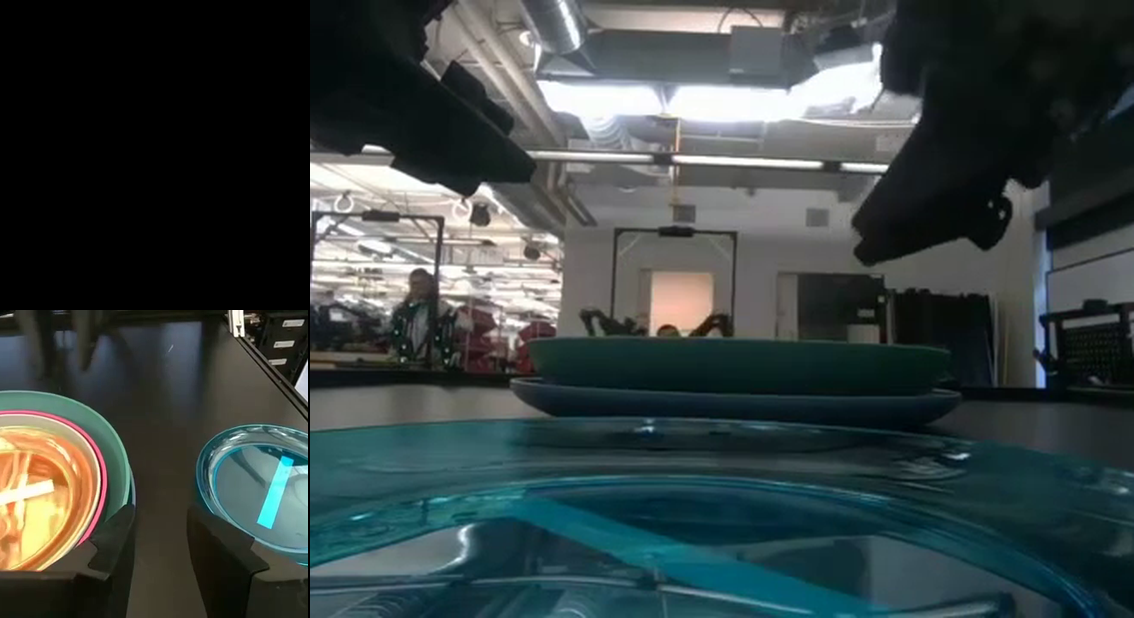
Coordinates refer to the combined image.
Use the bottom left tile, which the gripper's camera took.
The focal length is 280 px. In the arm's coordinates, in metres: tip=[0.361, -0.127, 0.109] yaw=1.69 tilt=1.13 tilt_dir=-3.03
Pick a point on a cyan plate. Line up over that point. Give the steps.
Cyan plate: pixel (286, 493)
Where the gripper would land: (147, 613)
Error right in the picture ≈ 0.134 m
Error up in the picture ≈ 0.103 m
Picture right, in the arm's axes = (cos(yaw), sin(yaw)) = (cos(1.69), sin(1.69)) = (-0.119, 0.993)
Picture up, in the arm's axes = (-sin(yaw), cos(yaw)) = (-0.993, -0.119)
Move = error right × picture right + error up × picture up = 0.134 × (-0.119, 0.993) + 0.103 × (-0.993, -0.119) = (-0.118, 0.121) m
Goal = tip + move = (0.361, -0.127) + (-0.118, 0.121) = (0.243, -0.006) m
Distance to move = √((-0.118)² + 0.121²) = 0.169 m
Already lined up (within 0.02 m)? 0.169 ≥ 0.02, so no
